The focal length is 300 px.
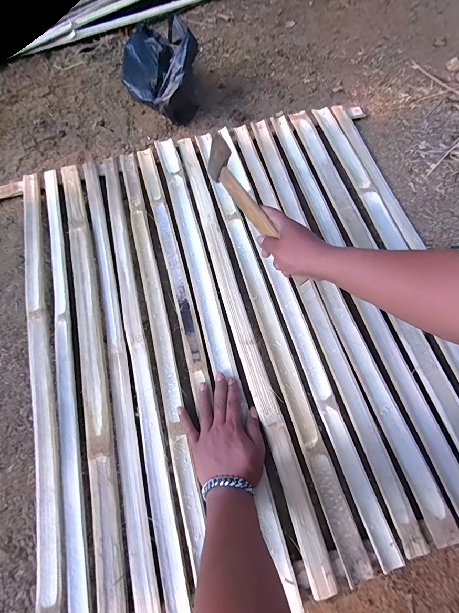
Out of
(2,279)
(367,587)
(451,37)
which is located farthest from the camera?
(451,37)

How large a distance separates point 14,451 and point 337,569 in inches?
20.97

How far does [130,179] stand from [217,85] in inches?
15.07

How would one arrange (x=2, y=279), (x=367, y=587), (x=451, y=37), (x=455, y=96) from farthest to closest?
(x=451, y=37) > (x=455, y=96) > (x=2, y=279) > (x=367, y=587)

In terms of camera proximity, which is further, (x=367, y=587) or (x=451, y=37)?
(x=451, y=37)

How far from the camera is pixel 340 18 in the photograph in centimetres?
92.0

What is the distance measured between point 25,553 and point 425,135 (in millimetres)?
1158

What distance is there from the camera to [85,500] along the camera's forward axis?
438mm

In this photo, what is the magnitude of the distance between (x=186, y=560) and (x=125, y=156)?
79.3 cm

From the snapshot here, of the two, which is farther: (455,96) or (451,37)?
(451,37)

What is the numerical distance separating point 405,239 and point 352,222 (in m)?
0.110

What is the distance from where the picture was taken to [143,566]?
40.8cm

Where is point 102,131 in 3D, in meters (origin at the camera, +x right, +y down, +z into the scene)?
(-0.336, -0.460, 0.787)

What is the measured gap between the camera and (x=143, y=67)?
77.2 centimetres

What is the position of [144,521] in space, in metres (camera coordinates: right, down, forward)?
(-0.122, 0.310, 0.430)

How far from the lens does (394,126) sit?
30.05 inches

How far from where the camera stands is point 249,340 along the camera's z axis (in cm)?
53.3

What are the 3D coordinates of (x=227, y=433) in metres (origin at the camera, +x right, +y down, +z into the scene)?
(-0.003, 0.189, 0.446)

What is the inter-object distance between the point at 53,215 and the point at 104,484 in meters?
0.562

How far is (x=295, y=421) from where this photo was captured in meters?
0.481

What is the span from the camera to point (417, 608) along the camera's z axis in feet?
1.368

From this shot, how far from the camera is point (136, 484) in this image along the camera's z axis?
44.8 cm

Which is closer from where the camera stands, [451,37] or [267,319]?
[267,319]
